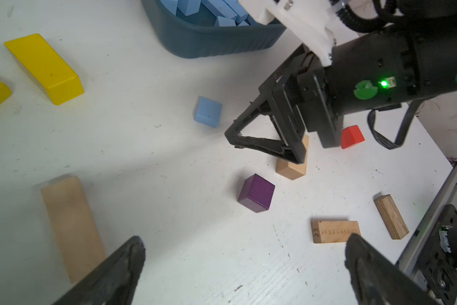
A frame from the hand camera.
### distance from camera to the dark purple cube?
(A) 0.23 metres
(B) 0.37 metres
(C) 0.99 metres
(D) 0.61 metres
(A) 0.23 metres

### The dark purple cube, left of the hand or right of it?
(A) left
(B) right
(B) right

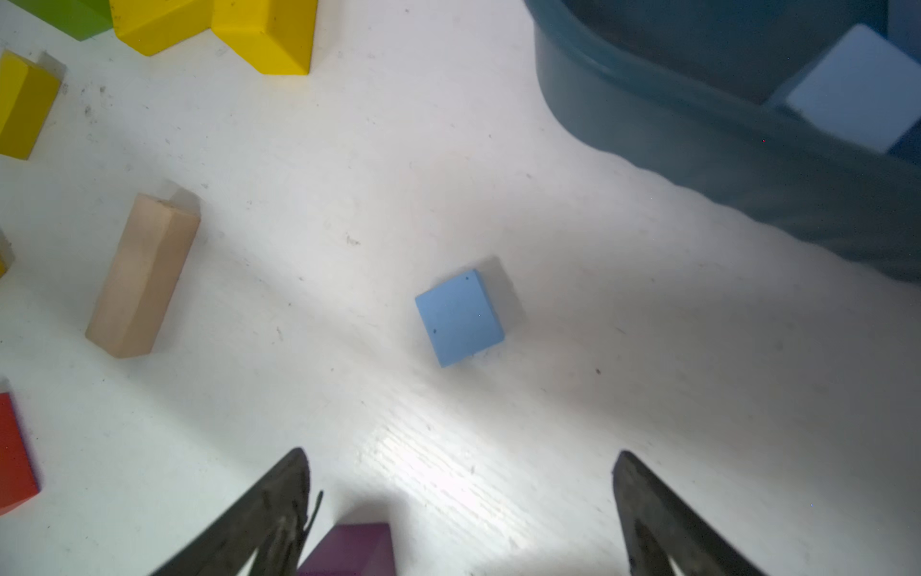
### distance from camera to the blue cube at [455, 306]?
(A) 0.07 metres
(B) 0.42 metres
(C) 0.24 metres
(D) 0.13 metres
(D) 0.13 metres

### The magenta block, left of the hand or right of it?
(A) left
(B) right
(A) left

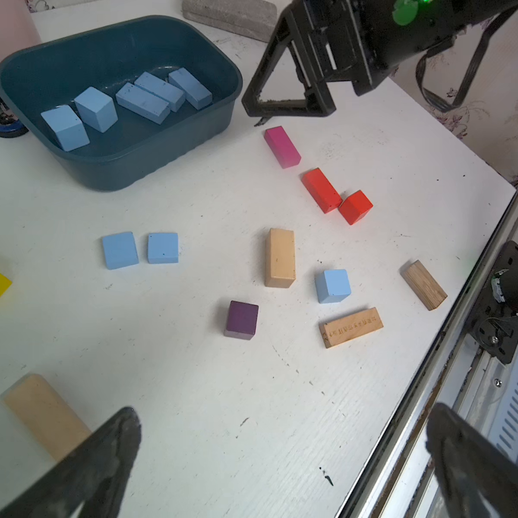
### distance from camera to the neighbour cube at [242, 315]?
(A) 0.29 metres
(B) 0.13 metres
(A) 0.29 metres

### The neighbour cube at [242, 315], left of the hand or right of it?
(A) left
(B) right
(A) left

